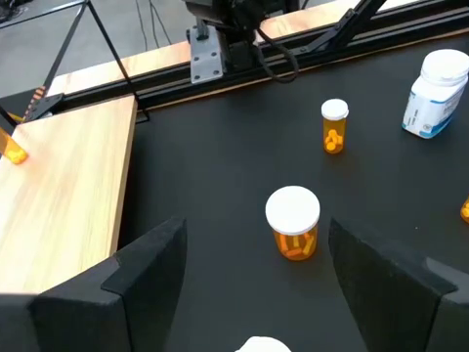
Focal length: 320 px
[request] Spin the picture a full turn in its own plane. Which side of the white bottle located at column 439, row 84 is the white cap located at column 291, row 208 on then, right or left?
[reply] left
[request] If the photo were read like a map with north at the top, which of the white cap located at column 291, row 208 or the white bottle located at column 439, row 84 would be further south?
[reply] the white cap
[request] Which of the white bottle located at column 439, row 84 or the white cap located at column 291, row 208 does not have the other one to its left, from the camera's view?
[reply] the white cap
